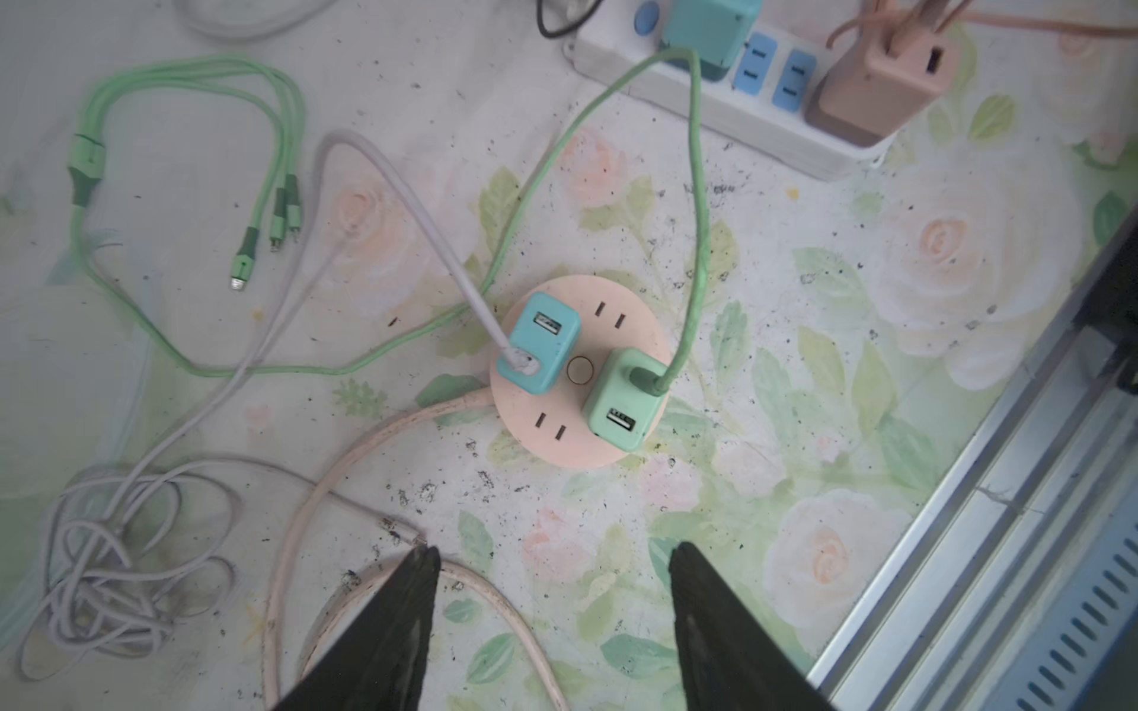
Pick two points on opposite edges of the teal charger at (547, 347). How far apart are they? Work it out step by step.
Real size: about 2.7 cm
Edges: (512, 330), (568, 358)
Apparent size = sqrt((568 - 512)^2 + (358 - 330)^2) = 63 px
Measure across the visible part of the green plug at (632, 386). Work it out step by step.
Real size: about 3.9 cm
Edges: (605, 441), (647, 356)
Apparent size = sqrt((647 - 605)^2 + (441 - 356)^2) = 95 px
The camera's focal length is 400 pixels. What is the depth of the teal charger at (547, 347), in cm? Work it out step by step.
Depth = focal length * real size / apparent size = 400 * 2.7 / 63 = 17.1 cm
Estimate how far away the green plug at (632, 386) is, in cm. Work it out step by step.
Depth = focal length * real size / apparent size = 400 * 3.9 / 95 = 16.4 cm
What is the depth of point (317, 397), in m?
0.252
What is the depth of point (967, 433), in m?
0.243
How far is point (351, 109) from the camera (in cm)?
26.2
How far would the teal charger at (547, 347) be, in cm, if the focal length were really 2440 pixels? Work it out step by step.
Depth = focal length * real size / apparent size = 2440 * 2.7 / 63 = 104.6 cm
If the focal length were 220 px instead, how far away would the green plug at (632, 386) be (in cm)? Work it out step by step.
Depth = focal length * real size / apparent size = 220 * 3.9 / 95 = 9.0 cm
